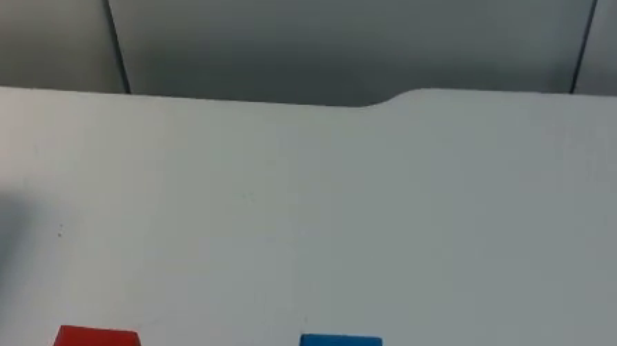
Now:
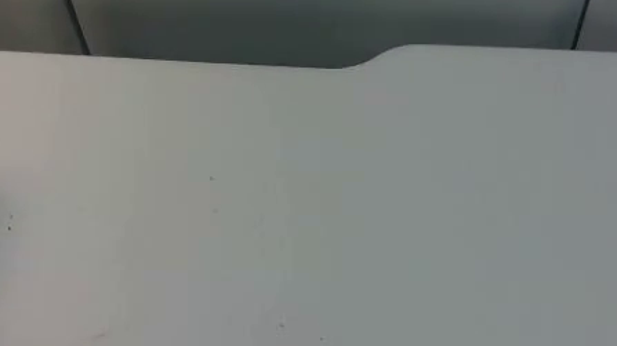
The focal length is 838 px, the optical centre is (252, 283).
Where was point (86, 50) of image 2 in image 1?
[128, 91]
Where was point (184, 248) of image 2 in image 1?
[217, 253]
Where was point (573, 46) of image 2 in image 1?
[571, 90]
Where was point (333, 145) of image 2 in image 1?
[353, 169]
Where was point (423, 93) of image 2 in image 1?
[435, 127]
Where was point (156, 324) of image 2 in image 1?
[191, 316]
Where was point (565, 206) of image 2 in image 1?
[564, 222]
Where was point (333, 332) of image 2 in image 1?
[353, 325]
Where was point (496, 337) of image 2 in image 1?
[502, 330]
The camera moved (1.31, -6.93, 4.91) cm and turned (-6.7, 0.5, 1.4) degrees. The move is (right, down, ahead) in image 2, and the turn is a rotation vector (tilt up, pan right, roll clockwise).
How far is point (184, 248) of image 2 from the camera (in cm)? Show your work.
Match in image 1: (217, 253)
Lens distortion: small
Corrected for the turn = (217, 253) rotated by (6.7, -0.5, -1.4) degrees = (207, 155)
Shift in y = 155 - 248 = -93 px
Pixels from centre = 155 - 283 = -128 px
Depth = (focal length * move down - pixels from centre * move ahead) / shift = (838 * (-6.93) - (-128) * 4.91) / (-93) = (-5807.34 - (-628.48)) / (-93) = -5178.86 / (-93) = 55.7 cm
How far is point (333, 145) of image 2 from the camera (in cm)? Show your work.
Match in image 1: (353, 169)
Lens distortion: small
Corrected for the turn = (353, 169) rotated by (6.7, -0.5, -1.4) degrees = (344, 65)
Shift in y = 65 - 145 = -80 px
Pixels from centre = 65 - 283 = -218 px
Depth = (focal length * move down - pixels from centre * move ahead) / shift = (838 * (-6.93) - (-218) * 4.91) / (-80) = (-5807.34 - (-1070.38)) / (-80) = -4736.96 / (-80) = 59.2 cm
